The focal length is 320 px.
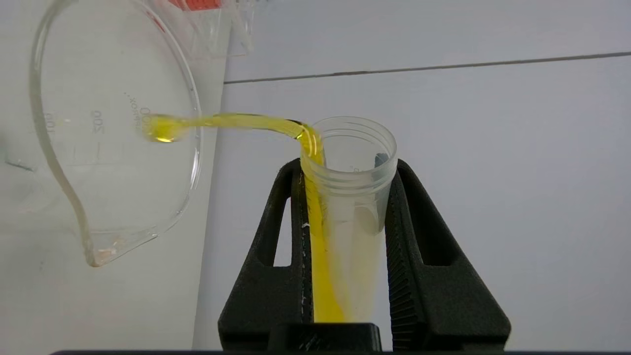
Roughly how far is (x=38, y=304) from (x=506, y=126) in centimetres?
44.8

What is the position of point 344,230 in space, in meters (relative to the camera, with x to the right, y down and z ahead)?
(0.008, 0.014, 0.096)

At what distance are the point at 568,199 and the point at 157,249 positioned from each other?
16.60 inches

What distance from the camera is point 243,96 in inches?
17.14

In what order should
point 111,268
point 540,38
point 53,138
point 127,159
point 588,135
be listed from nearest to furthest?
point 53,138 < point 111,268 < point 127,159 < point 588,135 < point 540,38

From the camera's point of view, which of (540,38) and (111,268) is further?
(540,38)

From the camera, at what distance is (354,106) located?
412mm

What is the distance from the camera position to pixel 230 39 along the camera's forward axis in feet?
1.523

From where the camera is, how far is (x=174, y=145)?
314 millimetres

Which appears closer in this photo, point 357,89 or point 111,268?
point 111,268

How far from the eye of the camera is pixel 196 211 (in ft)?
1.152

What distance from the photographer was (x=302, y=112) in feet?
1.372

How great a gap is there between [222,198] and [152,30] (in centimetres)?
19.4

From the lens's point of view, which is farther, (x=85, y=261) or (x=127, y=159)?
(x=127, y=159)

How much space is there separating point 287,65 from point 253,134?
0.110 meters

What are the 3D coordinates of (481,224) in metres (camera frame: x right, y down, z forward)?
(0.180, 0.046, 0.350)

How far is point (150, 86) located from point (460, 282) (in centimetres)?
29.5

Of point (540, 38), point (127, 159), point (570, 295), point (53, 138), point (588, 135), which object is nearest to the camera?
point (53, 138)

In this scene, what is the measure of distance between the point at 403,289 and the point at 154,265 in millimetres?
264

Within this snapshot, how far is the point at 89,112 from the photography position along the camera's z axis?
0.211 metres

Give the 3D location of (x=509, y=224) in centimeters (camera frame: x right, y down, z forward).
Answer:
(20.8, 4.6, 34.7)

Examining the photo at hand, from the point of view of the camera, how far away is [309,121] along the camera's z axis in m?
0.413

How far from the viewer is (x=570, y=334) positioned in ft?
1.019
